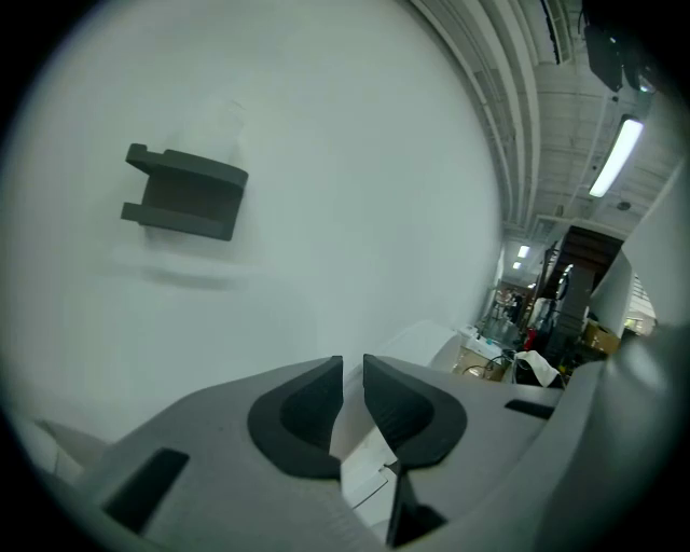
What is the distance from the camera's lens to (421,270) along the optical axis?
0.654 m

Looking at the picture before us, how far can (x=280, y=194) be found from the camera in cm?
26.9

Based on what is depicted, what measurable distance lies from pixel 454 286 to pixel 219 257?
1254mm

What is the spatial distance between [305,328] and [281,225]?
0.241 meters

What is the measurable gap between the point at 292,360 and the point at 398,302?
420 millimetres

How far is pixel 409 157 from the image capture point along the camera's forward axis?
17.42 inches

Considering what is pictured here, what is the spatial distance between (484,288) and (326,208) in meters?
3.080

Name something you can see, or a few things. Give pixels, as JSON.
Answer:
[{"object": "dark bracket", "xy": [185, 192]}]

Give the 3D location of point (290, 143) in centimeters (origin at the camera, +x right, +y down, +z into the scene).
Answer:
(-11.4, -25.2, 24.6)

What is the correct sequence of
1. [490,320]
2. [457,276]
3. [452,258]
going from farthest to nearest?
[490,320] > [457,276] > [452,258]

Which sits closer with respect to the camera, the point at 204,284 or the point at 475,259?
the point at 204,284

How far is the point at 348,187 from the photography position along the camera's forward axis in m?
0.349

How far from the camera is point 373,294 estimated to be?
1.652ft

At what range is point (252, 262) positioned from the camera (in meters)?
0.272

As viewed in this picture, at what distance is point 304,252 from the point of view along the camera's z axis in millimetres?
330

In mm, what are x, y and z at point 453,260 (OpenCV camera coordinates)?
(618, -104, 895)

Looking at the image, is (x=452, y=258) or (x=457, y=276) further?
(x=457, y=276)

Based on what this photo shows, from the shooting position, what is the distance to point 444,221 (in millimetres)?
698
